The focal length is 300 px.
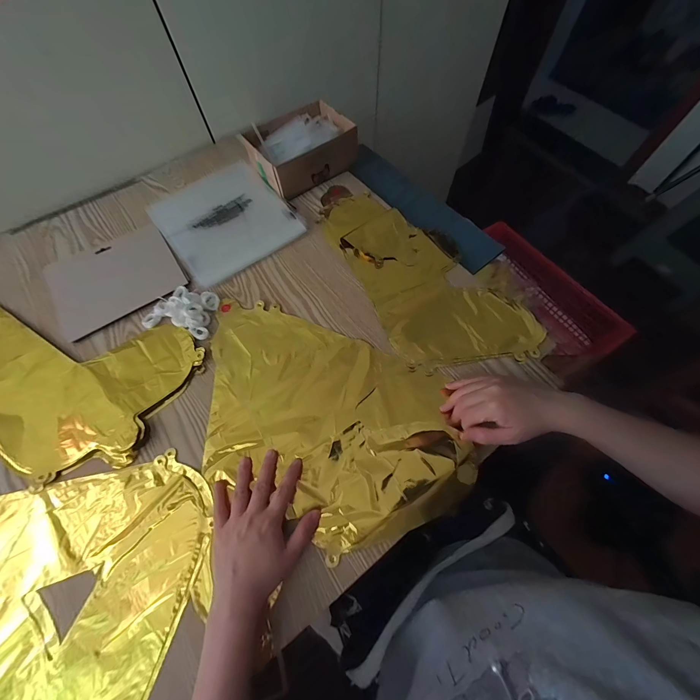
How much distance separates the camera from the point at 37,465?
15.20 inches

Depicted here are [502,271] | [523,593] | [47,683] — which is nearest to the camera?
[523,593]

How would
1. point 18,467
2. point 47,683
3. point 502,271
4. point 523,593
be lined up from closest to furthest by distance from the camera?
1. point 523,593
2. point 47,683
3. point 18,467
4. point 502,271

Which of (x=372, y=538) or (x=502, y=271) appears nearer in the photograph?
(x=372, y=538)

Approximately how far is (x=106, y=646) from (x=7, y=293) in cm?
54.9

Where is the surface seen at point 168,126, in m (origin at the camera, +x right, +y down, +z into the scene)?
(-0.355, -0.438, 0.590)

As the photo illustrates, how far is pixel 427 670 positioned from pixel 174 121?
892 mm

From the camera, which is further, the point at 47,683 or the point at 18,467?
the point at 18,467

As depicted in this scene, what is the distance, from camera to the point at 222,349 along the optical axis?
17.73 inches

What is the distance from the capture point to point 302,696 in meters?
0.464

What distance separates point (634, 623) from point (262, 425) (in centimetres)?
38.0

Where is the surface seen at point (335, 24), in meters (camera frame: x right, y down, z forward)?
(-0.036, -0.808, 0.747)

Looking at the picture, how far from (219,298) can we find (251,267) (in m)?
0.078

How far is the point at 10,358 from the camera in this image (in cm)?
45.0

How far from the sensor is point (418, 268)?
0.500 metres

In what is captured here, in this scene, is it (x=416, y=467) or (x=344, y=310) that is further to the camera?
(x=344, y=310)

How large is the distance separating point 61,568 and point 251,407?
0.890 ft

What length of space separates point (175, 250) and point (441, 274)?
18.32 inches

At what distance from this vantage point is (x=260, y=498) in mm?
351

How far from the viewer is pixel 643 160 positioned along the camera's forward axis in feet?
5.149

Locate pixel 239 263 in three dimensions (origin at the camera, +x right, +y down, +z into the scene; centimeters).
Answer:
(-20.2, -15.8, 54.9)

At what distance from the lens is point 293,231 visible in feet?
1.811

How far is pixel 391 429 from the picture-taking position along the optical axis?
39.1 centimetres
